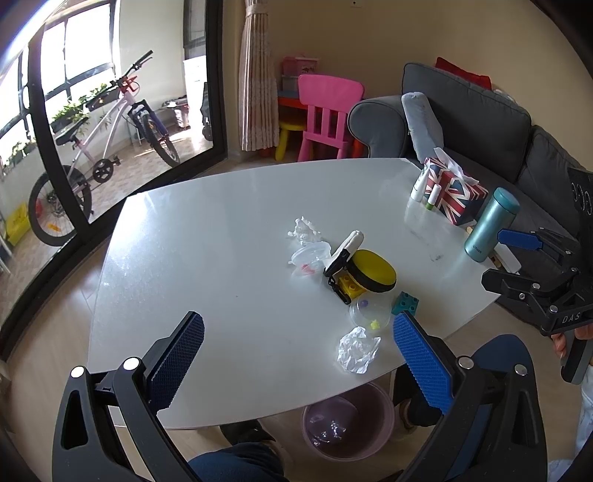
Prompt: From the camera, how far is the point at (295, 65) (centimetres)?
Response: About 117.0 centimetres

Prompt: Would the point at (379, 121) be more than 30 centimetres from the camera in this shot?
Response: Yes

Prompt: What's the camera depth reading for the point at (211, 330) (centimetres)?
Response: About 27.5 centimetres

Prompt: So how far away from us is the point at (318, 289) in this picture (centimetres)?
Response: About 33.0 centimetres

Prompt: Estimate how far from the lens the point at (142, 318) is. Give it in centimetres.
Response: About 27.0 centimetres

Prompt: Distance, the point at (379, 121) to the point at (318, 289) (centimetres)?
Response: About 67.5 centimetres

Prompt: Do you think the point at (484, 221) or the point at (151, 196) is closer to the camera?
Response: The point at (484, 221)

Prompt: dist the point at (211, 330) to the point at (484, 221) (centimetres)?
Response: About 51.3 centimetres

